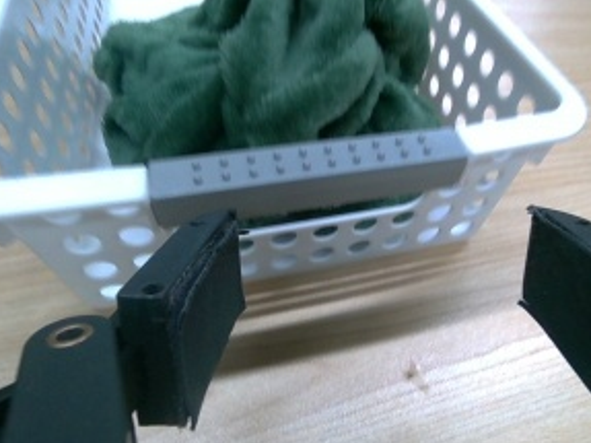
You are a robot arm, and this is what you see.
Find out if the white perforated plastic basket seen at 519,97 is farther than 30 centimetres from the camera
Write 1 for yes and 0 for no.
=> 0
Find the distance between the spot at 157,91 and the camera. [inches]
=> 6.8 inches
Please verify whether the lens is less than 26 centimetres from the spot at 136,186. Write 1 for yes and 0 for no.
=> 1
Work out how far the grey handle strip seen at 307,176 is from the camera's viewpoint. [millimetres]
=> 109 millimetres
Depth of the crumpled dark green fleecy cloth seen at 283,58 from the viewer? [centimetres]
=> 14.0 centimetres
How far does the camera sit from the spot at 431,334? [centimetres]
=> 16.1 centimetres
